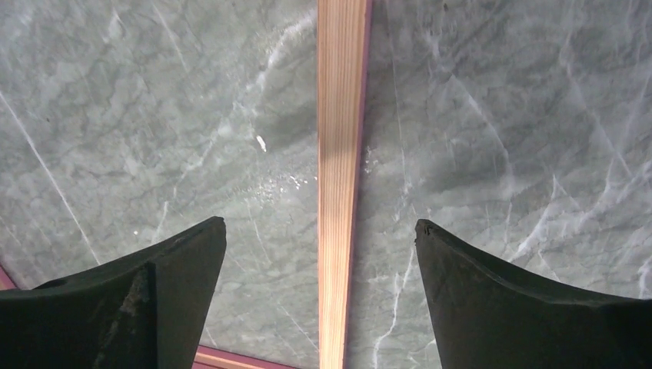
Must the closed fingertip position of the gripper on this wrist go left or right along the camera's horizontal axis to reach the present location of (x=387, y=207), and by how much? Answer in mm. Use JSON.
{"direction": "right", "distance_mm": 34}

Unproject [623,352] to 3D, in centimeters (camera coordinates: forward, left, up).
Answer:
(4.6, -4.1, -2.4)

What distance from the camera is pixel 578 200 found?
0.150m

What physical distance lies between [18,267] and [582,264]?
425 mm

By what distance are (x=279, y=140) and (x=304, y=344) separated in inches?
6.88

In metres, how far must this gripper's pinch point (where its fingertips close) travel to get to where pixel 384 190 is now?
0.040

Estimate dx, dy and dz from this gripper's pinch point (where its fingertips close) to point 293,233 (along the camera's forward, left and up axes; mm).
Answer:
(48, 17, -11)

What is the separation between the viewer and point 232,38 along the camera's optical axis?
0.471 feet

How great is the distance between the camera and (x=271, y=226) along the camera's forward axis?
0.199m

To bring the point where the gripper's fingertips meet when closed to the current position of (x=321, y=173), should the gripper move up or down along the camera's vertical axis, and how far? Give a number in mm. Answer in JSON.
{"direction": "up", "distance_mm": 24}

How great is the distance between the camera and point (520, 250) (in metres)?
0.170

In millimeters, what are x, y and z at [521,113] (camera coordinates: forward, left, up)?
(135, -77, 28)

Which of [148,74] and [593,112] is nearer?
[593,112]

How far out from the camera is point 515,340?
6.7 centimetres

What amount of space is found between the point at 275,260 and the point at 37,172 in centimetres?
16.9

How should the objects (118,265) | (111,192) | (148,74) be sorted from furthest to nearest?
1. (111,192)
2. (148,74)
3. (118,265)

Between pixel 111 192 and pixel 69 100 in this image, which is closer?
pixel 69 100

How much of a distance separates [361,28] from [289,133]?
0.059m

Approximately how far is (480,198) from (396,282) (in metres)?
0.075

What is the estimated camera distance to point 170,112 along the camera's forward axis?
171 millimetres

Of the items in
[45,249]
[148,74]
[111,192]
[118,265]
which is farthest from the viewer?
[45,249]

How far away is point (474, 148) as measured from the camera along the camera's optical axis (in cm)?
14.7

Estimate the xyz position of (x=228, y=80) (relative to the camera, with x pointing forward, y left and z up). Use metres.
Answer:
(0.154, 0.048, 0.048)

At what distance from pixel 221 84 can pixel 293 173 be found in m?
0.055

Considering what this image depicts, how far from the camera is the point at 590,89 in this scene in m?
0.125

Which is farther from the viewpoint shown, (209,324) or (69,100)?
(209,324)

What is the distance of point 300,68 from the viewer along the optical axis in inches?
5.68
